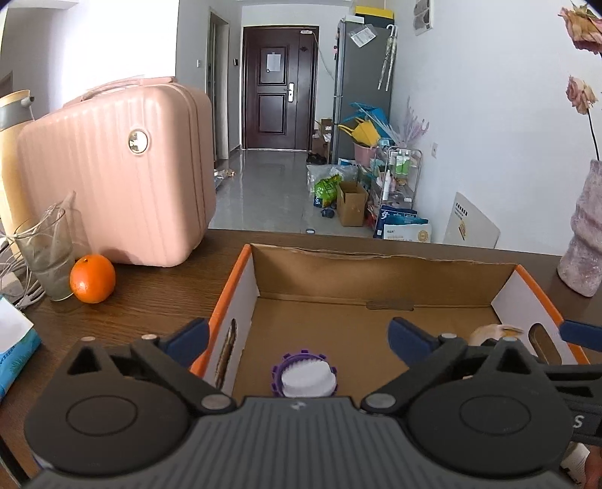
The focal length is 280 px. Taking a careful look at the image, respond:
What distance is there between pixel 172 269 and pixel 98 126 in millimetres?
213

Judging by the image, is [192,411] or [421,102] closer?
[192,411]

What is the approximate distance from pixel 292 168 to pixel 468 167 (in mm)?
2685

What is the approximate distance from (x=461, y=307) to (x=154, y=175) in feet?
1.313

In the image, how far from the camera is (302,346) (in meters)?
0.265

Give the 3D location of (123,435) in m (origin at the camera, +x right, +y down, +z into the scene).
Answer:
(-0.037, 0.038, 0.040)

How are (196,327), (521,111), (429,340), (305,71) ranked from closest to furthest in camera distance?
(429,340), (196,327), (521,111), (305,71)

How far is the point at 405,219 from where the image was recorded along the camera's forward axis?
1654mm

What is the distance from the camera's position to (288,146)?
4449 mm

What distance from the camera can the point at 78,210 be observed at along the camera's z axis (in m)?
0.291

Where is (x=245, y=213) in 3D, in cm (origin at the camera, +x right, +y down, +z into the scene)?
(-47.3, -32.4, 240.2)

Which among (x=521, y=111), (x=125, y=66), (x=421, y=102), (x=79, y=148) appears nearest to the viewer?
(x=79, y=148)

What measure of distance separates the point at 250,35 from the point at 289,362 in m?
4.818

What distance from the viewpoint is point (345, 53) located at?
7.301 ft

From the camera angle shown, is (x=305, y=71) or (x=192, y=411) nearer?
(x=192, y=411)

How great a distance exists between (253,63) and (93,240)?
14.824 feet

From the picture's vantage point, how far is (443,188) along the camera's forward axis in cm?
143.8

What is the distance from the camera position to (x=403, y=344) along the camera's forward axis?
4.45 inches

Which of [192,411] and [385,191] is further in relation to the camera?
[385,191]

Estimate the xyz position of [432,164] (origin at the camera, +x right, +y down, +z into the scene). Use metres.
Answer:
(0.839, -0.548, 1.582)

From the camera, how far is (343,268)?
296mm

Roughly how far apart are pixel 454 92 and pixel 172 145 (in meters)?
1.581

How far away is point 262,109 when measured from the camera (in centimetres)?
411.8
